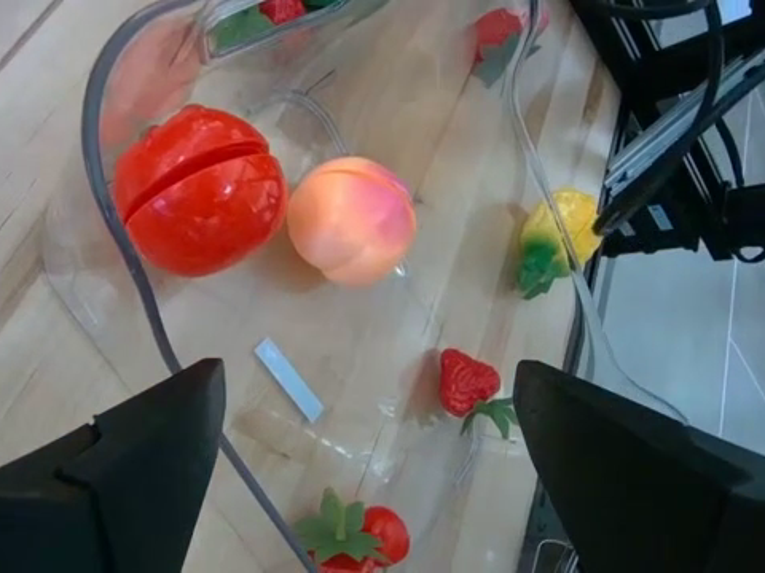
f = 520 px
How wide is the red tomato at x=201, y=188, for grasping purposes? 5.0 cm
